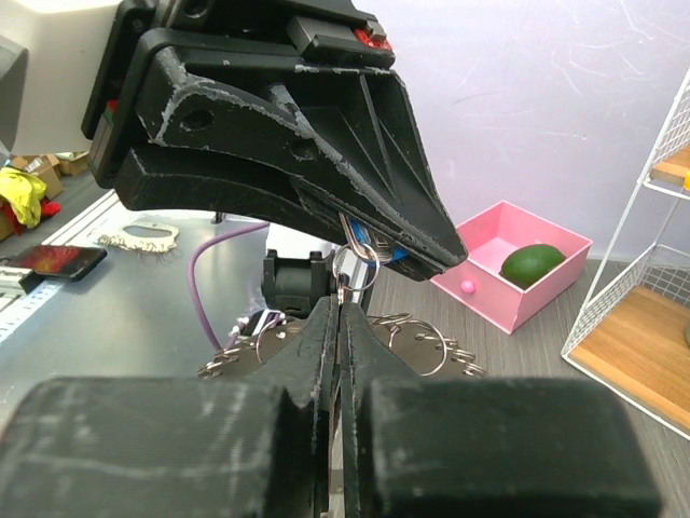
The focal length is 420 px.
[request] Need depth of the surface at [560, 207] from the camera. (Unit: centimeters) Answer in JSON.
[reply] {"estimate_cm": 69.7}
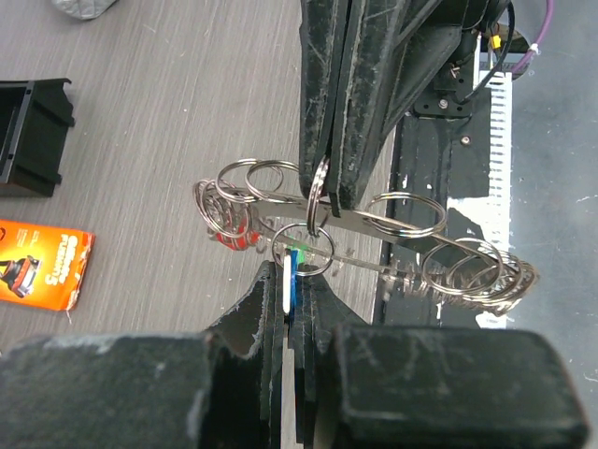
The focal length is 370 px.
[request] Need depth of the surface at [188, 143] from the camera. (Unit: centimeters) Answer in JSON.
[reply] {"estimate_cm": 49.9}
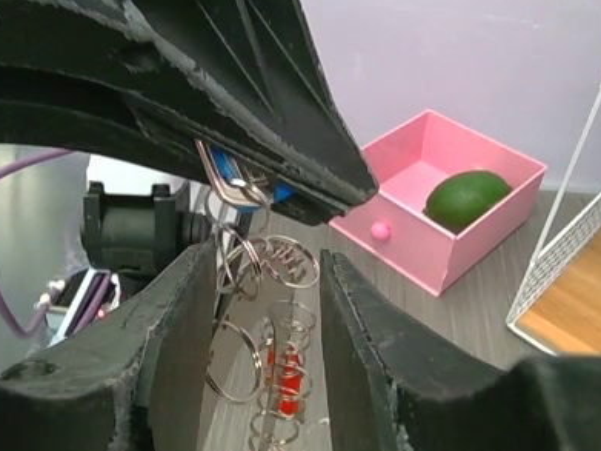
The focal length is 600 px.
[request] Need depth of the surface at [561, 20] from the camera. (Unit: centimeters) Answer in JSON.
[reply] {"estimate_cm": 64.5}
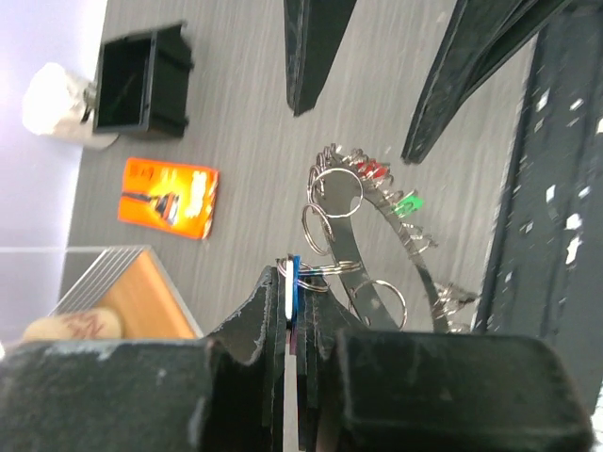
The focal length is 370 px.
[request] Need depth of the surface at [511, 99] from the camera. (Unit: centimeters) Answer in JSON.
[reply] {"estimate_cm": 38.2}
